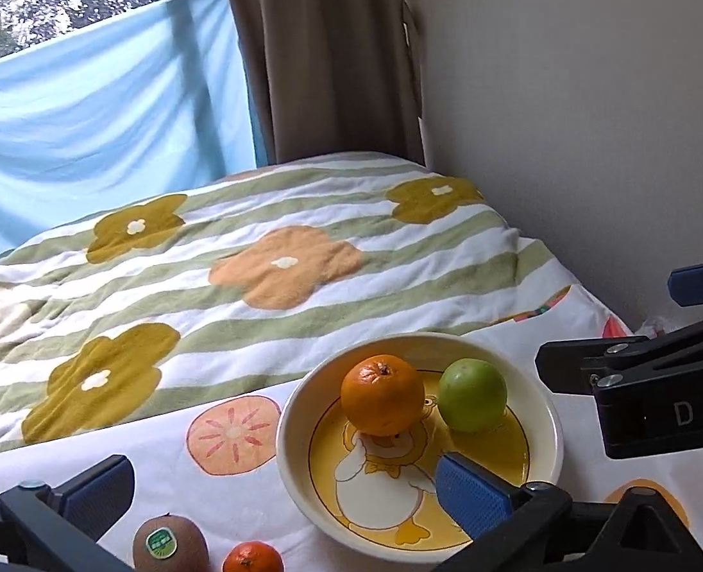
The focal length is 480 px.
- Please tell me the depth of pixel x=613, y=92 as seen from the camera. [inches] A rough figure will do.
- It's about 30 in away.
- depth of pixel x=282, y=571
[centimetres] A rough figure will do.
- 25 cm or so.
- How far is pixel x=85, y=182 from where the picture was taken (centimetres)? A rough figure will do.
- Estimated at 137 cm.
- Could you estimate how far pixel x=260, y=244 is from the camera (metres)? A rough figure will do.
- Roughly 0.98 m from the viewpoint.
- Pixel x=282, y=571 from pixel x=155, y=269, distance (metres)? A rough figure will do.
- Looks like 0.81 m.
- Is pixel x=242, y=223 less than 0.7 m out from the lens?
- No.
